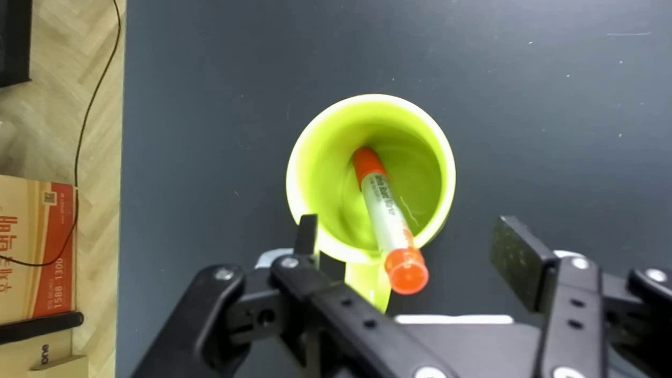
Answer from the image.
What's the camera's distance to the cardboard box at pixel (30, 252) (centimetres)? 116.5cm from the camera.
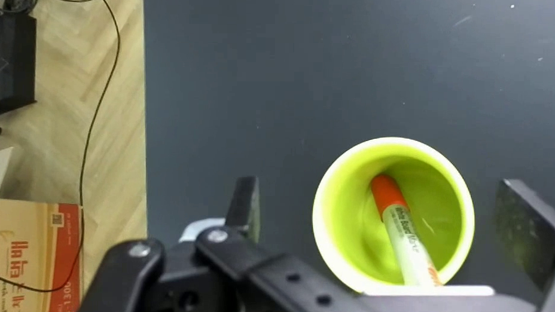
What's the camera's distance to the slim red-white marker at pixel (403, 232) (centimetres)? 24.1cm from the camera.
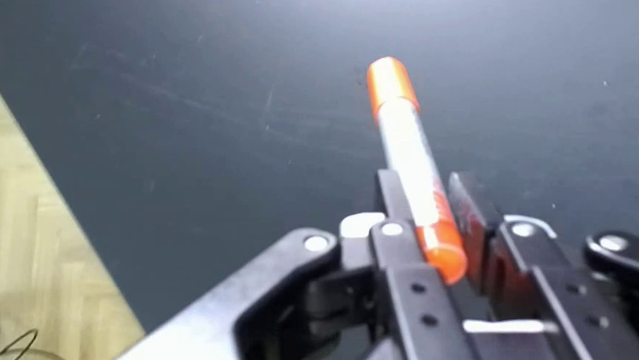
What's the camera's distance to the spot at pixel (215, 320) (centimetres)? 9.7cm from the camera.
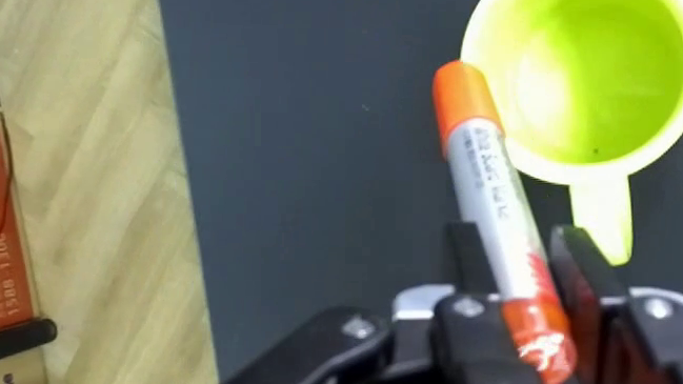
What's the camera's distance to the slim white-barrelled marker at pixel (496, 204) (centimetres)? 17.2cm from the camera.
